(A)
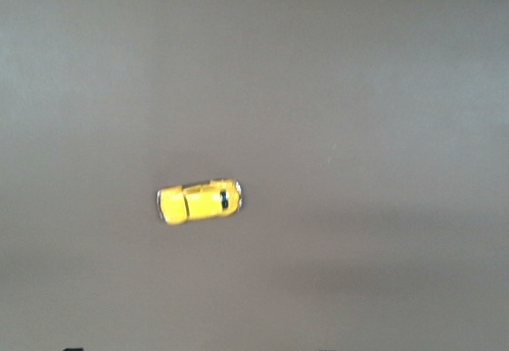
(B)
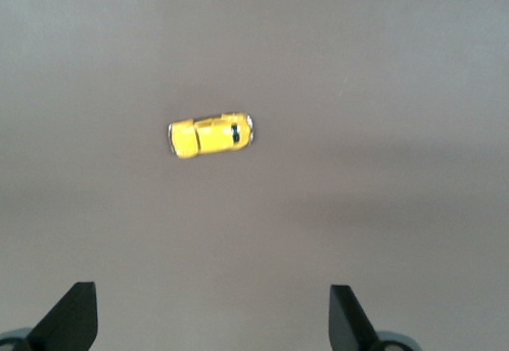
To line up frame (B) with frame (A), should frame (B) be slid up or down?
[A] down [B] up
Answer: A
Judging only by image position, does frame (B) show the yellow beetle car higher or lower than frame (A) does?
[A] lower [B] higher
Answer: B
